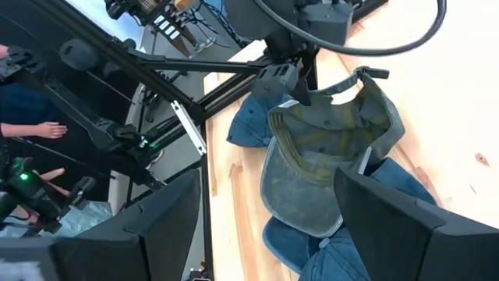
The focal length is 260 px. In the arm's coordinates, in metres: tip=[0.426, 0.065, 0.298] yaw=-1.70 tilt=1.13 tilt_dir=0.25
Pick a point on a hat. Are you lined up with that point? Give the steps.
Hat: at (326, 133)
Where the gripper would land if lowered straight down: (413, 273)
Offset right in the image ≈ -0.051 m
Offset up in the image ≈ 0.207 m
Image right, in the arm's axes = (cos(yaw), sin(yaw)) = (cos(-1.70), sin(-1.70)) = (-0.129, -0.992)
Image up, in the arm's axes = (-sin(yaw), cos(yaw)) = (0.992, -0.129)
Move = offset right * image right + offset up * image up = -0.051 * (-0.129, -0.992) + 0.207 * (0.992, -0.129) = (0.212, 0.024) m
Target = tip + move = (0.426, 0.065) + (0.212, 0.024) = (0.638, 0.089) m
Length of the move = sqrt(0.212^2 + 0.024^2) = 0.213 m
Lined up (within 0.02 m)? 0.213 >= 0.02, so no
